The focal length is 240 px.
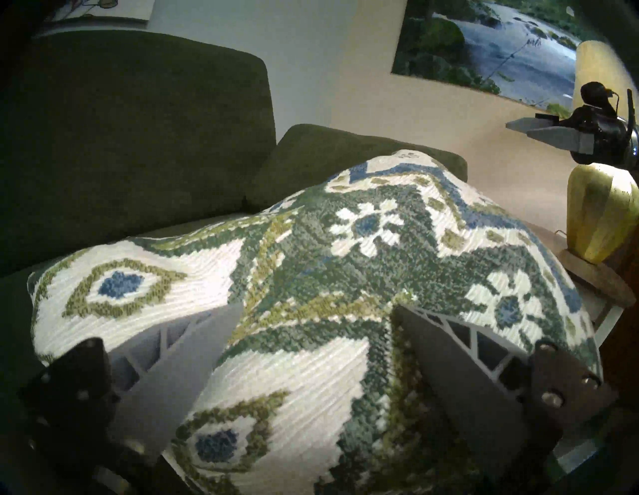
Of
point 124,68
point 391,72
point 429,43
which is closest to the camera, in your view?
point 124,68

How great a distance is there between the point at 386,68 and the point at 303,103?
1.785ft

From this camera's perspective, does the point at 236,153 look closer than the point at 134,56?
No

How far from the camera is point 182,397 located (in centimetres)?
6.8

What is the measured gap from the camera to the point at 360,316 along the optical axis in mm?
104

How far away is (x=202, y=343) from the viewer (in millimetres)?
79

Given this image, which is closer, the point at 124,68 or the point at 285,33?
the point at 124,68

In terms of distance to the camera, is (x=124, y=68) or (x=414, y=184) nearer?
(x=414, y=184)

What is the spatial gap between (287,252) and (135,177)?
1.517 ft

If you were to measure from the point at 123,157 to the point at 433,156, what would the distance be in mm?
608

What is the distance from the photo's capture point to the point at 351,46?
137.7cm

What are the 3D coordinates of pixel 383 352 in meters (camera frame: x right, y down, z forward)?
(0.026, 0.042, 0.096)

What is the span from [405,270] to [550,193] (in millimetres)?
1454

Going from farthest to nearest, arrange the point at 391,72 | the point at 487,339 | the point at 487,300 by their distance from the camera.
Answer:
the point at 391,72 > the point at 487,300 > the point at 487,339

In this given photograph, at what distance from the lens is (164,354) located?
0.209ft

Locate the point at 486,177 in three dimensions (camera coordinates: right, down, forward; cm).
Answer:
(88.6, -37.9, 118.9)

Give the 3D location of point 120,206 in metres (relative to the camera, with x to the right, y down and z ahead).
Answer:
(-0.369, -0.078, 0.403)

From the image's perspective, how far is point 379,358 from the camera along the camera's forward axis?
95 mm

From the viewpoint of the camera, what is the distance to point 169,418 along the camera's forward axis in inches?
2.42

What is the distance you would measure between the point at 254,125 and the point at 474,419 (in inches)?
28.31

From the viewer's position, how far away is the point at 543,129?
222 millimetres

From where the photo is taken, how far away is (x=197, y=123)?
49.8 centimetres
